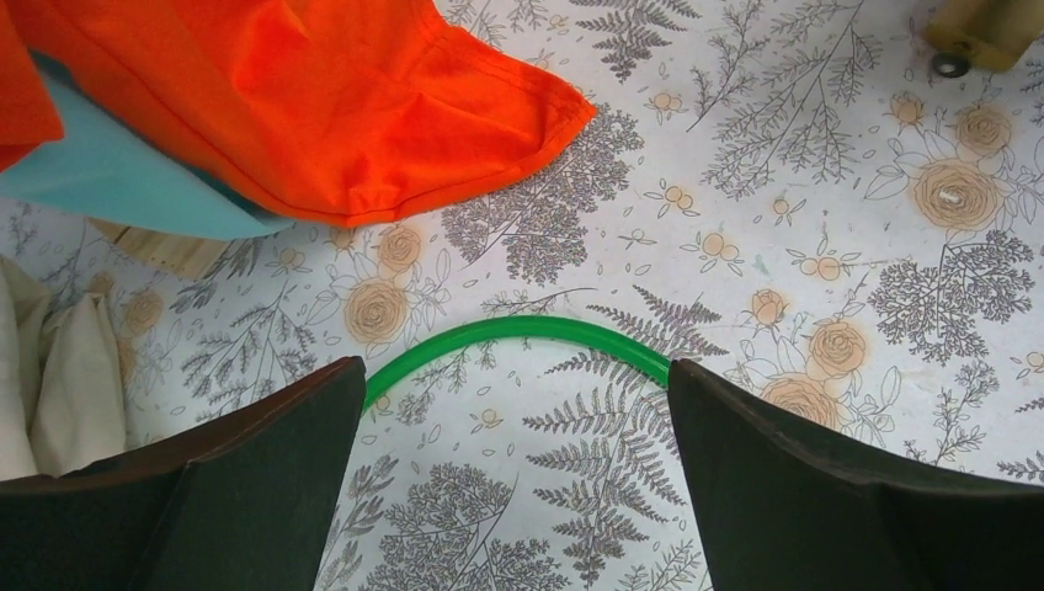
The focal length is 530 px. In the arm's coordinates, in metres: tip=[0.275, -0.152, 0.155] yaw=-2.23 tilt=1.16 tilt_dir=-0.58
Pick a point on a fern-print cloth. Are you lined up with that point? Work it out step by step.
Fern-print cloth: at (777, 221)
Going straight down, the gripper lands at: (563, 408)
Offset right in the picture ≈ 0.120 m
Offset up in the picture ≈ 0.101 m
Picture right, in the arm's axes = (cos(yaw), sin(yaw)) = (cos(-2.23), sin(-2.23)) = (-0.612, -0.790)
Picture up, in the arm's axes = (-sin(yaw), cos(yaw)) = (0.790, -0.612)
Move = offset right × picture right + offset up × picture up = 0.120 × (-0.612, -0.790) + 0.101 × (0.790, -0.612) = (0.006, -0.157) m
Target = tip + move = (0.275, -0.152) + (0.006, -0.157) = (0.281, -0.309) m
Length of the move = √(0.006² + (-0.157)²) = 0.157 m
Lined up (within 0.02 m)? 0.157 ≥ 0.02, so no
